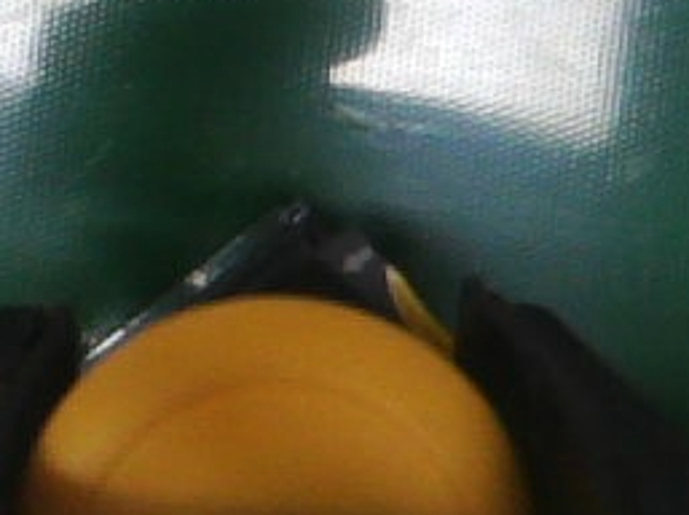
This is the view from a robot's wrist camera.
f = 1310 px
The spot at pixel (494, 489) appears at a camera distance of 10.3 centimeters.
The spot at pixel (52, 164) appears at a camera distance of 16.3 centimeters.
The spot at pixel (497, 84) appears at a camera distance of 16.5 centimeters.
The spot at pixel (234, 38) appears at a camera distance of 16.1 centimeters.
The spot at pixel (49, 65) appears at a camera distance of 16.1 centimeters.
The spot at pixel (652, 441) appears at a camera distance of 9.9 centimeters.
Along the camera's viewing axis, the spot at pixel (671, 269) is 16.9 centimeters out.
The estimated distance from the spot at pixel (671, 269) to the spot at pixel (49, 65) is 8.2 centimeters.
